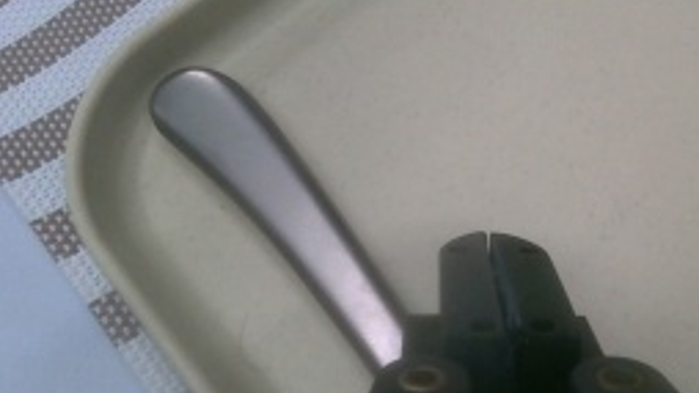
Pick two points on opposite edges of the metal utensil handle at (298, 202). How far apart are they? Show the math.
Real span ≈ 1.4 cm
Edge pixels: (265, 232), (319, 184)
Span in pixels = sqrt((319 - 265)^2 + (232 - 184)^2) = 72 px
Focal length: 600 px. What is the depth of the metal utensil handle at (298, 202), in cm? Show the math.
Depth = focal length * real span / span in pixels = 600 * 1.4 / 72 = 11.7 cm
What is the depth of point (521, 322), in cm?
7.7
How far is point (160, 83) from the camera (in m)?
0.123
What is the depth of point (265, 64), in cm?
12.7
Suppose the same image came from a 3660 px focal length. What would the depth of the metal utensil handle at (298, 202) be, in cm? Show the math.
Depth = focal length * real span / span in pixels = 3660 * 1.4 / 72 = 71.2 cm
